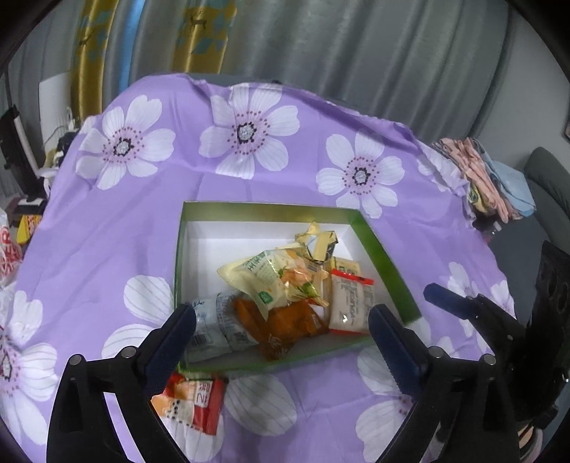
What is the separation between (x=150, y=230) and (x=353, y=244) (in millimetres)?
321

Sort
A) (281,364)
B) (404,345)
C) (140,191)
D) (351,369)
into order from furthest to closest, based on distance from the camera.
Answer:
(140,191)
(351,369)
(281,364)
(404,345)

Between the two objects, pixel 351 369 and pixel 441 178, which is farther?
pixel 441 178

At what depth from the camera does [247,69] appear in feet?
2.095

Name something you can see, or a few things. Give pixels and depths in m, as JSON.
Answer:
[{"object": "pale yellow-green pouch", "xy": [257, 277], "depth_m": 0.200}, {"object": "purple floral cloth", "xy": [278, 171], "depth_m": 0.485}, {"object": "green-rimmed box", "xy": [384, 249], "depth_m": 0.287}, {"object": "grey-white packet", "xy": [217, 328], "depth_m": 0.184}, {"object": "orange-brown wrapper", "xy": [285, 328], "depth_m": 0.201}]

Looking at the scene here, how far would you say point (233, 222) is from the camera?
29.3 cm

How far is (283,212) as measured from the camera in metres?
0.303

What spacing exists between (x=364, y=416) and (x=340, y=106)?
540mm

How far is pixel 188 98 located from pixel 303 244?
393 mm

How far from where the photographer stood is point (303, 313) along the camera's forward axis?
0.219 meters

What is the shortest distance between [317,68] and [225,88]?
0.555 m

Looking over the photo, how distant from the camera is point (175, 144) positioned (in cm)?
40.8

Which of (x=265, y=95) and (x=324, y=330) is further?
(x=265, y=95)

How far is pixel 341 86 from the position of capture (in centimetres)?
74.1

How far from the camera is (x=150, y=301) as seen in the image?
215mm

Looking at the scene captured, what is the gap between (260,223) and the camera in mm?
307

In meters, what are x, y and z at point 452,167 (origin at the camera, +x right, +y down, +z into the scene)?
(0.531, -0.238, 0.505)

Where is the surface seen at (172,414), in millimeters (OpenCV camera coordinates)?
(-101, 156, 135)
